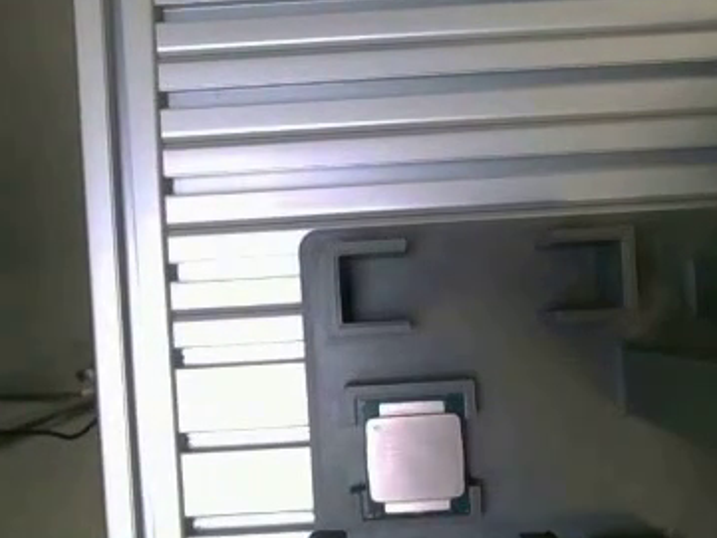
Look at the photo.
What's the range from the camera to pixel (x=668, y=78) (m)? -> Approximately 0.360 m.
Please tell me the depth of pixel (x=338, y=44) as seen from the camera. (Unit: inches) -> Depth: 14.4 in.
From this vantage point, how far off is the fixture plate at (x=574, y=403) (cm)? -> I'd say 34.9 cm.
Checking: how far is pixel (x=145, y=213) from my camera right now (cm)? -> Looks like 36.4 cm.
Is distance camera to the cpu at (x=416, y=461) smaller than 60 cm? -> yes
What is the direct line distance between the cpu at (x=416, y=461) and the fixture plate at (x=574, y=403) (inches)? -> Roughly 3.1 in.
